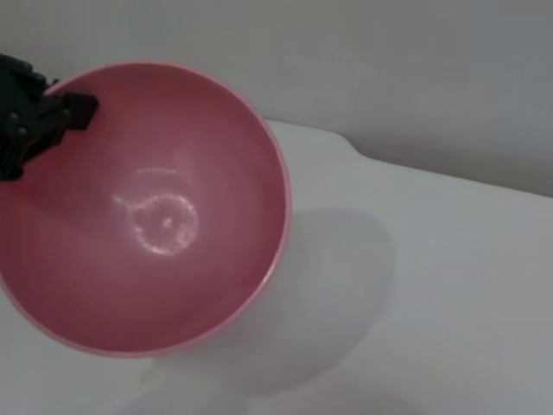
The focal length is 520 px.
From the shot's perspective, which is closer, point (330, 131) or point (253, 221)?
point (253, 221)

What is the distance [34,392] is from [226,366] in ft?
0.479

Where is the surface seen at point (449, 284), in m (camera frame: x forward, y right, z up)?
(0.350, 0.111, -0.050)

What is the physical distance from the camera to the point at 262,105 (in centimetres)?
52.1

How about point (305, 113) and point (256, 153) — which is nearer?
point (256, 153)

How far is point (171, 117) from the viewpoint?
30.5 centimetres

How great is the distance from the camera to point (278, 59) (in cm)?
46.3

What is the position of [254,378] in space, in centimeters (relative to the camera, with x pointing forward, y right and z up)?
(33.9, -1.8, -10.9)

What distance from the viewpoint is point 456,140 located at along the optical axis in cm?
41.3

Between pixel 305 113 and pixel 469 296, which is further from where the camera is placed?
pixel 305 113

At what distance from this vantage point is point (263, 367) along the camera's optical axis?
0.343m

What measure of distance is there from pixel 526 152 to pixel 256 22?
240 millimetres

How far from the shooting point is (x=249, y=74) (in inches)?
19.74

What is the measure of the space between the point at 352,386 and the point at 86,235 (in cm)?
18.2

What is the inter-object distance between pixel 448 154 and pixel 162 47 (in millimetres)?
303

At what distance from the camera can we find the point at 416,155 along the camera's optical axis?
45.2 centimetres

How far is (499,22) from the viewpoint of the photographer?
0.326 m

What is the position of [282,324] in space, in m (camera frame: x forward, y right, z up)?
(0.362, 0.000, -0.080)

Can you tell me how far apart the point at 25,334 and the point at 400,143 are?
0.346 meters

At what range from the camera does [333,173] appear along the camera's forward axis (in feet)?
1.513

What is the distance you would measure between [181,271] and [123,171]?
70mm
